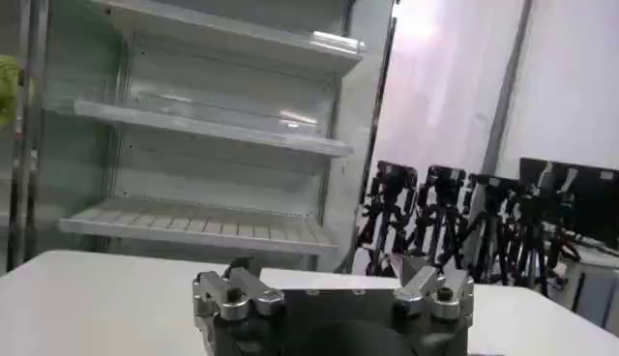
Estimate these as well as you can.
[INFO] the point at x=435, y=258/the point at x=117, y=200 closer to camera: point at x=117, y=200
[INFO] further back: the point at x=209, y=251 or the point at x=549, y=317: point at x=209, y=251
[INFO] range the point at x=12, y=215 to the point at x=549, y=317 (m): 1.38
[INFO] the point at x=12, y=215 distance from viewpoint (m): 0.86
[INFO] depth reading for the point at x=255, y=235 (m): 1.15
[INFO] the point at x=117, y=200 to the point at x=435, y=258 dist (m): 1.40
[INFO] depth reading for the point at x=505, y=199 (m): 1.46
